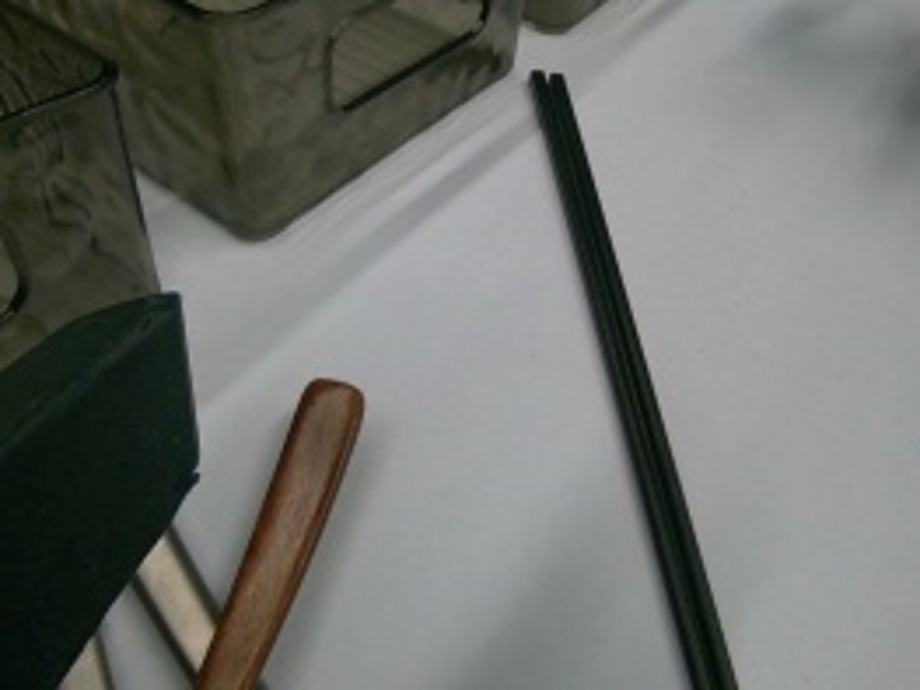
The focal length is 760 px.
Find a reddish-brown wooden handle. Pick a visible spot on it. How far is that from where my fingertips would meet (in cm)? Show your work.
Where the fingertips would meet: at (562, 313), depth ≈ 11.2 cm
Reddish-brown wooden handle: at (330, 408), depth ≈ 18.0 cm
Forward = object depth - fingertip depth = 18.0 - 11.2 = 6.8 cm
Right of the fingertips ≈ -4.9 cm
Down from the fingertips ≈ 2.7 cm
Total distance = √(forward² + right² + down²) = √(6.8² + (-4.9)² + 2.7²) = 8.8 cm
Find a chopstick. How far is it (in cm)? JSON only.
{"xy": [687, 583], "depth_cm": 17.3}
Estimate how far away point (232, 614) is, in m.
0.152
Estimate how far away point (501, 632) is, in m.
0.163
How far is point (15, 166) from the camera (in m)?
0.153
